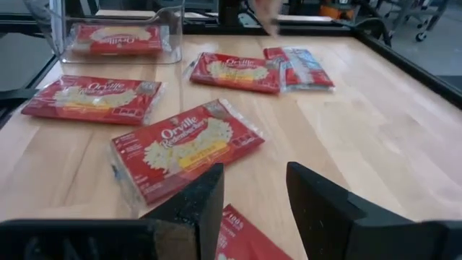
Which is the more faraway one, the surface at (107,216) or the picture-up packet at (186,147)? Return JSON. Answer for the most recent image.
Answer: {"result": "picture-up packet at (186,147)"}
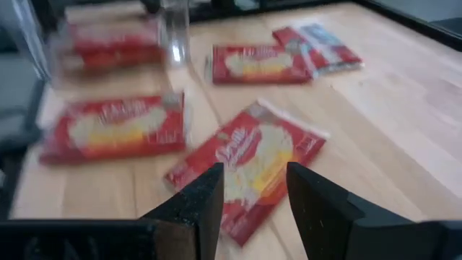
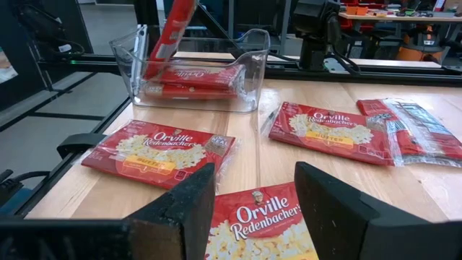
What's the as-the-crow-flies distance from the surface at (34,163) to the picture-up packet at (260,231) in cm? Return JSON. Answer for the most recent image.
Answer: {"result_cm": 186.4}
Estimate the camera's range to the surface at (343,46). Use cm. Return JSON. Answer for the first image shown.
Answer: {"result_cm": 59.8}
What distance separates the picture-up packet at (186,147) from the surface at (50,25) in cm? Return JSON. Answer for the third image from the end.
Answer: {"result_cm": 35.8}
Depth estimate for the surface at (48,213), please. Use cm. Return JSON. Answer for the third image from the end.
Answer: {"result_cm": 21.8}
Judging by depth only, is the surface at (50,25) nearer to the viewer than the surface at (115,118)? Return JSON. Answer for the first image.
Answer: {"result": false}
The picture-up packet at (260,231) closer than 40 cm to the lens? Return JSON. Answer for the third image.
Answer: {"result": true}
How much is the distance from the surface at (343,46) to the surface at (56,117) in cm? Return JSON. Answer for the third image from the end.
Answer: {"result_cm": 63.0}
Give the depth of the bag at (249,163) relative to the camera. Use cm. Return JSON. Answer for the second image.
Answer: {"result_cm": 24.5}
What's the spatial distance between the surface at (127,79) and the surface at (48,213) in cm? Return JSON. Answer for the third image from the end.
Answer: {"result_cm": 25.0}
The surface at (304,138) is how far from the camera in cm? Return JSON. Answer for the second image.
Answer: {"result_cm": 26.9}
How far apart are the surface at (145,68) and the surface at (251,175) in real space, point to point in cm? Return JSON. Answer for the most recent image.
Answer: {"result_cm": 25.4}
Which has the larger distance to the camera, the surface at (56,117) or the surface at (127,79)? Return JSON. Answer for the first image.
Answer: {"result": "surface at (127,79)"}
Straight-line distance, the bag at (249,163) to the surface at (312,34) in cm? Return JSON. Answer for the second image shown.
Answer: {"result_cm": 32.9}
